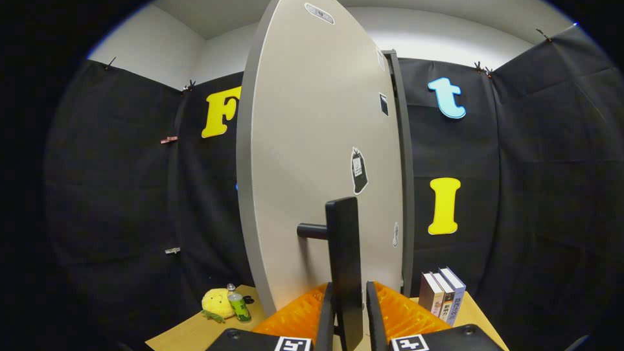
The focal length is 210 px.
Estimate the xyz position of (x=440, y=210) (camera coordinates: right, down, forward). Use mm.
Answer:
(575, 173, 820)

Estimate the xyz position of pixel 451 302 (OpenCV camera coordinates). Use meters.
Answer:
(0.361, 0.394, 0.378)

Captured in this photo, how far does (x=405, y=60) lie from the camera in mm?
900

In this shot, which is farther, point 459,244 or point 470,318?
point 459,244

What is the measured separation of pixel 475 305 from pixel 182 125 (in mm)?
1717

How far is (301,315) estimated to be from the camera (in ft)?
0.30

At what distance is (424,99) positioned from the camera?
86.5 centimetres

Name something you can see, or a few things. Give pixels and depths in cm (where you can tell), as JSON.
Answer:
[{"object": "wooden tabletop", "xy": [190, 340]}, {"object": "shoe cabinet door", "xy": [314, 166]}, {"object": "yellow plush toy", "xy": [218, 304], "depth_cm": 59.8}, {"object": "door handle", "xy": [345, 263]}]

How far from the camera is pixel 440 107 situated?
83.6cm

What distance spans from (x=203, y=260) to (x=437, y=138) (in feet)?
4.39

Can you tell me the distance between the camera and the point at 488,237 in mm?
718

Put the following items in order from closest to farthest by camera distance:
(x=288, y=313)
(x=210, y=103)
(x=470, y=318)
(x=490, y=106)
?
(x=288, y=313) < (x=470, y=318) < (x=490, y=106) < (x=210, y=103)

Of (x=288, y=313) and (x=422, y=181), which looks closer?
(x=288, y=313)

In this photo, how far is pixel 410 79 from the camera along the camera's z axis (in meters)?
0.89

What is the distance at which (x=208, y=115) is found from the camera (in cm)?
102.8

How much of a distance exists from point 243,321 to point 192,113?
1.19 meters

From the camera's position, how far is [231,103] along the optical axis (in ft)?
3.33

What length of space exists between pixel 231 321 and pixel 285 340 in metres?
0.81
